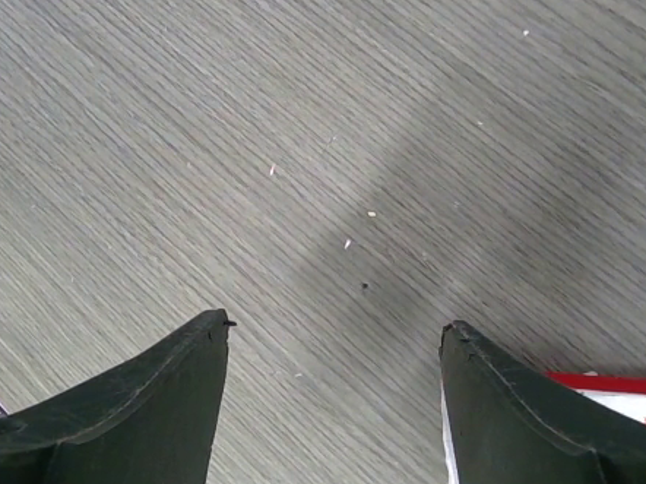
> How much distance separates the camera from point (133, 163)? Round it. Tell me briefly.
Close to 21 cm.
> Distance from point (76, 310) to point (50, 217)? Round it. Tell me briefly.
My estimate is 4 cm.
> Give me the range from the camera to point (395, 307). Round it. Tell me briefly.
It's roughly 18 cm from the lens.
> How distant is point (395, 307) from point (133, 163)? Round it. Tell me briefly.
11 cm
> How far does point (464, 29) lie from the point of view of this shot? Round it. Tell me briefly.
About 16 cm.
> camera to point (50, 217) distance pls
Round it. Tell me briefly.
The camera is 23 cm from point (50, 217).
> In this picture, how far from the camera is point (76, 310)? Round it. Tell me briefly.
It's 23 cm away.
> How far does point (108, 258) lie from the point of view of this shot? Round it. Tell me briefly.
Depth: 22 cm.
